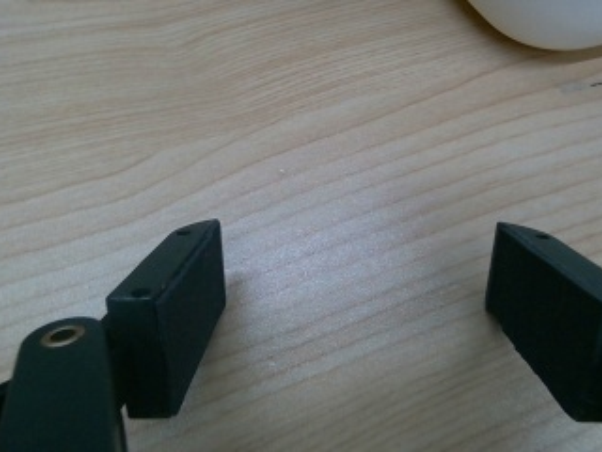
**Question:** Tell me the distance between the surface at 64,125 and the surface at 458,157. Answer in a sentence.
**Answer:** Between the surface at 64,125 and the surface at 458,157, the distance is 127 mm.

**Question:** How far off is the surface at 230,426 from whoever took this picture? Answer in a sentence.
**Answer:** Along the camera's viewing axis, the surface at 230,426 is 92 mm out.

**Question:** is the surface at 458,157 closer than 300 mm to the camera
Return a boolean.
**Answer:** true

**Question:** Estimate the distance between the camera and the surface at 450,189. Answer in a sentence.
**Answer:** From the viewpoint of this photo, the surface at 450,189 is 121 mm away.

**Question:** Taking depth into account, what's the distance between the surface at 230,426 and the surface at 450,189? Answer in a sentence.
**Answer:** The vector from the surface at 230,426 to the surface at 450,189 has a length of 88 mm.

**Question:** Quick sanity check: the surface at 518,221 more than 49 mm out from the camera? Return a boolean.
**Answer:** true

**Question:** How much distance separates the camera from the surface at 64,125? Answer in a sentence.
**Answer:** The range from the camera to the surface at 64,125 is 135 mm.

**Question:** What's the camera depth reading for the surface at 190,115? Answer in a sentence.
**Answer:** The distance from the camera to the surface at 190,115 is 136 mm.

